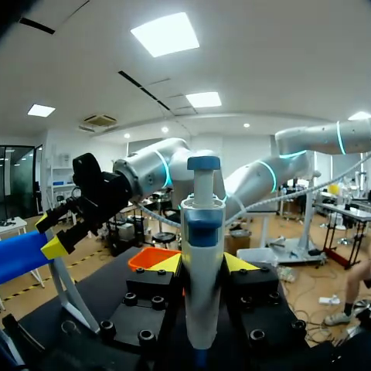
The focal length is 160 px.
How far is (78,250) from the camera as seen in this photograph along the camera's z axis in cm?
208.6

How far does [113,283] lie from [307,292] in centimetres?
171.8

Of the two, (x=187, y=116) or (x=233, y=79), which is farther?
(x=187, y=116)

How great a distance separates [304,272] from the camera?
54.17 inches

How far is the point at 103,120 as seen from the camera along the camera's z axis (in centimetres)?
362.5

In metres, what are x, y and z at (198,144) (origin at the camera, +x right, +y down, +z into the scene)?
(0.432, -1.367, 5.292)

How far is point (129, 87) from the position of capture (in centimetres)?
229.9

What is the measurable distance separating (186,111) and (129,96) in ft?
4.721

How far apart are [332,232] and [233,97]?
344.6cm

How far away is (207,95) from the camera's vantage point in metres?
2.653

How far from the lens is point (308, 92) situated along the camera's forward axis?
186.6 centimetres

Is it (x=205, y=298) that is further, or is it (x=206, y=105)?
(x=206, y=105)

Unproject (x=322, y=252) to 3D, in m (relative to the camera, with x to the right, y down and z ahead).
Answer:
(1.862, 0.924, 1.533)

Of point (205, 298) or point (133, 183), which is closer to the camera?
point (205, 298)

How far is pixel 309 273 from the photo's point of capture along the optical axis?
1.312 metres

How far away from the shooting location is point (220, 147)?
200.58 inches

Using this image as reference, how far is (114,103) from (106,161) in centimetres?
313.3
